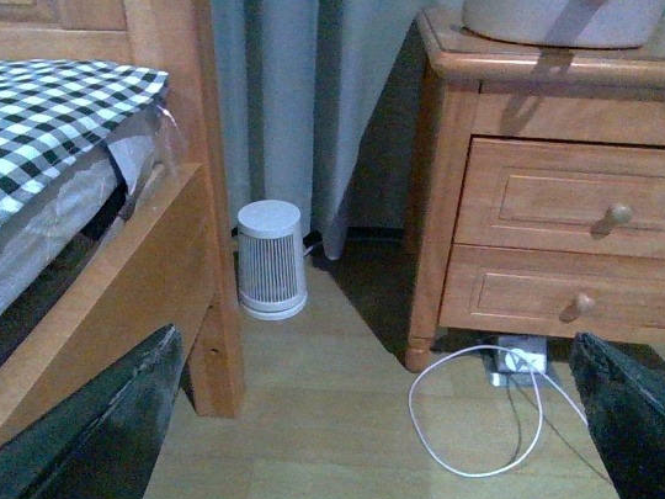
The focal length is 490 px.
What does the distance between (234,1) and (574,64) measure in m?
0.538

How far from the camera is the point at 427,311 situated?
71.3 cm

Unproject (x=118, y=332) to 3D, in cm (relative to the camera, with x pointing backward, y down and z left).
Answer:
(-33.0, 5.6, 14.4)

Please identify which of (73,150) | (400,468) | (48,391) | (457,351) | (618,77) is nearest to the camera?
(48,391)

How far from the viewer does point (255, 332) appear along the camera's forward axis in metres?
0.894

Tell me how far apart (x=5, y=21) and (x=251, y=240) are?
0.467 meters

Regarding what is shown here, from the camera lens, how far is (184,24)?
42.0cm

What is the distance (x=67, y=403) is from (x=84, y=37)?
0.466 m

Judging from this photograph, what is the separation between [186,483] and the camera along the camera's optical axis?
0.650 metres

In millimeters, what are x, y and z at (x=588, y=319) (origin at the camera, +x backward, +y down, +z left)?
(-688, 99, -359)

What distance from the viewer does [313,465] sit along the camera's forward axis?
680mm

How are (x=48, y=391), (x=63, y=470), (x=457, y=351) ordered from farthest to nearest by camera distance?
(x=457, y=351)
(x=48, y=391)
(x=63, y=470)

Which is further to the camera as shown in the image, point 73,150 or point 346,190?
point 346,190

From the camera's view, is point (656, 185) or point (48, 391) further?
point (656, 185)

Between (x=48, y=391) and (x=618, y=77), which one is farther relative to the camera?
(x=618, y=77)

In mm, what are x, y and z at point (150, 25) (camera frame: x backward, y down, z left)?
(-423, -196, 158)

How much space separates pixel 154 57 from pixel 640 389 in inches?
18.01

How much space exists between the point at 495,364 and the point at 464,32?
525mm

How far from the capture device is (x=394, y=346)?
0.874 metres

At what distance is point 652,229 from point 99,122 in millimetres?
618

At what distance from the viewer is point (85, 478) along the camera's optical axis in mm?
69

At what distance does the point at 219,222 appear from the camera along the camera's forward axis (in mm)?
549

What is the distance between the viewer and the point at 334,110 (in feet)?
2.916
